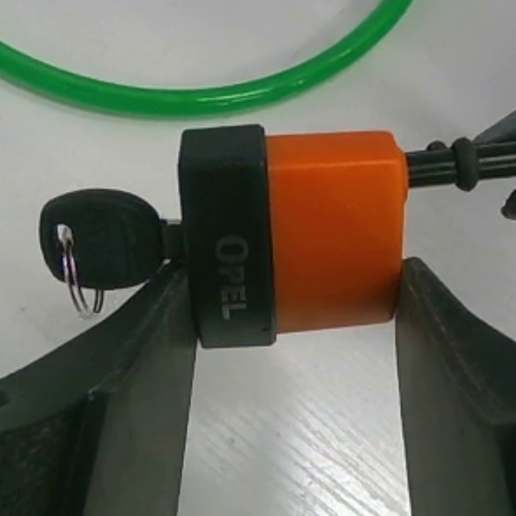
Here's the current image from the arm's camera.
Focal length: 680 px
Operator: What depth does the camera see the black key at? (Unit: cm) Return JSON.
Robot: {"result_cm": 13.0}
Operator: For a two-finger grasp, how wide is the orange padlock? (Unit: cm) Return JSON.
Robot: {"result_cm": 2.5}
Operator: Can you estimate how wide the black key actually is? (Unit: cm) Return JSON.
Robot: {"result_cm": 2.6}
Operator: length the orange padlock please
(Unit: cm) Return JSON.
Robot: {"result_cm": 3.8}
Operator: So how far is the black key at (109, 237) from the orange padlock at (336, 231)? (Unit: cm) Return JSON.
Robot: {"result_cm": 4.4}
